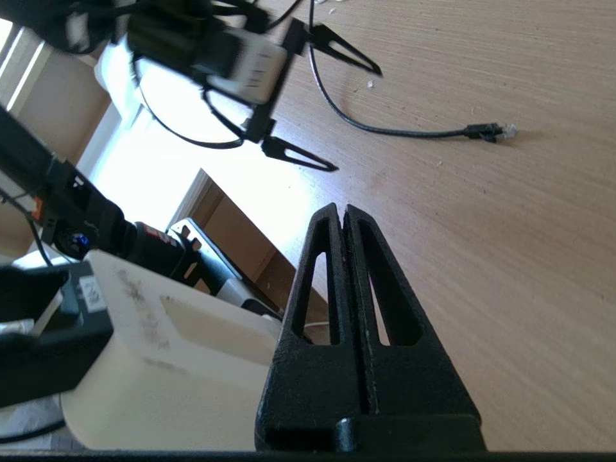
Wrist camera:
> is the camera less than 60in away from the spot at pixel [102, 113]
no
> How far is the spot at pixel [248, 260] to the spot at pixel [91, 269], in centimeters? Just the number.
123.2
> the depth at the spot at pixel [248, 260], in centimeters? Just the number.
151.4
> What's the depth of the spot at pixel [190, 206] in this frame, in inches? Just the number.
51.8
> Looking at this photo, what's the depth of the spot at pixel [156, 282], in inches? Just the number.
13.6
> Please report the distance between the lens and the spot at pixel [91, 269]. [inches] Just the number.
11.3
